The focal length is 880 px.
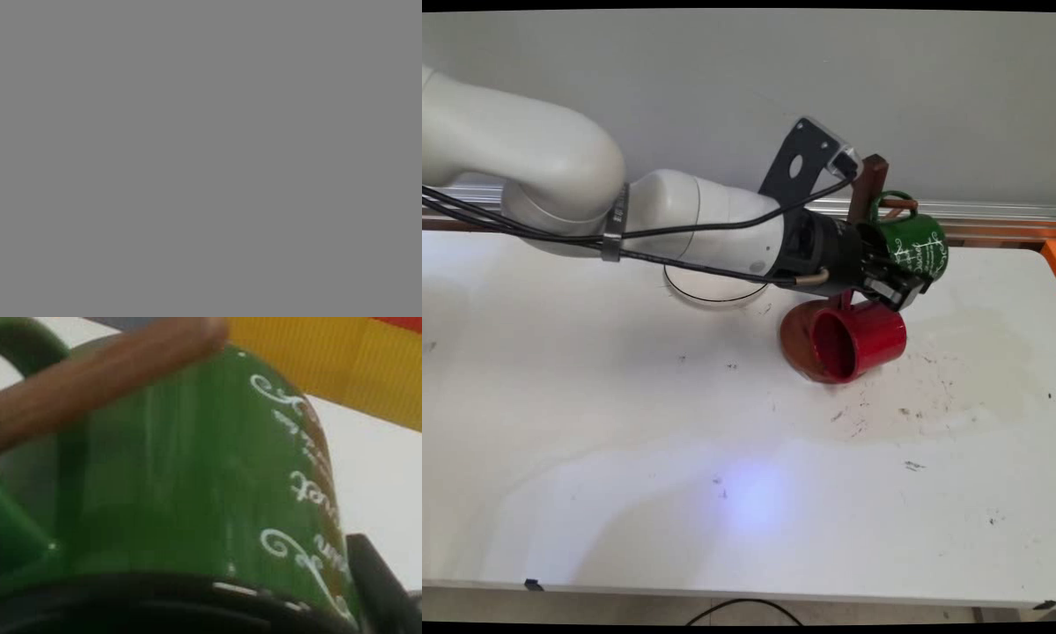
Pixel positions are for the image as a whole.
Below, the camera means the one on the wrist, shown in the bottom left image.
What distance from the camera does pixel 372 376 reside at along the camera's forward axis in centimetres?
90.0

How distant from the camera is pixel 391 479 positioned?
0.56 m

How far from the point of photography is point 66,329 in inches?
23.14

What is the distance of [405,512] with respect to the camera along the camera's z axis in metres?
0.55

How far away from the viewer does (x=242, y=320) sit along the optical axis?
90.0 cm

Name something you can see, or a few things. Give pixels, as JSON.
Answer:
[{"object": "mug", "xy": [192, 479]}, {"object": "wooden peg", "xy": [97, 382]}]

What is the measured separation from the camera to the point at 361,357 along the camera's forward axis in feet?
2.92

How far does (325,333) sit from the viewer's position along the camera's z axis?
34.89 inches
